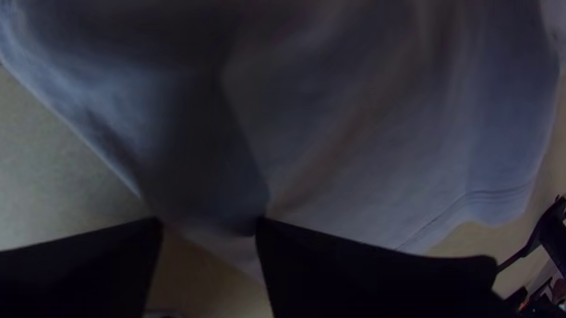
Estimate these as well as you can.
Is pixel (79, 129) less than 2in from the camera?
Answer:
no
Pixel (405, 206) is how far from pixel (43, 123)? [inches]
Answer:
5.5in
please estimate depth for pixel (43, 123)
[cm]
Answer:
7.8cm
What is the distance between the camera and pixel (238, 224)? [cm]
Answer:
11.5cm
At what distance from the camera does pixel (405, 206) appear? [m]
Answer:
0.130m
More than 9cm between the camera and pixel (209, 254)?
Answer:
yes
